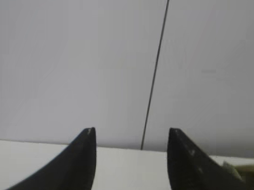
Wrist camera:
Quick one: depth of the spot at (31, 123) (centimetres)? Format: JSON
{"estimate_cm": 60.9}
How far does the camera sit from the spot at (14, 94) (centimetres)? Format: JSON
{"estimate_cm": 58.1}
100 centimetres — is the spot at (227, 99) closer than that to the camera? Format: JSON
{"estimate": true}
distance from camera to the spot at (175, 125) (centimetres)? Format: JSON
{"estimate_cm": 62.9}
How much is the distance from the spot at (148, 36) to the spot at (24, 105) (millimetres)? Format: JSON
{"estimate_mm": 360}
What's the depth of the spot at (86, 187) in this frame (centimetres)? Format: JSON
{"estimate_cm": 10.1}
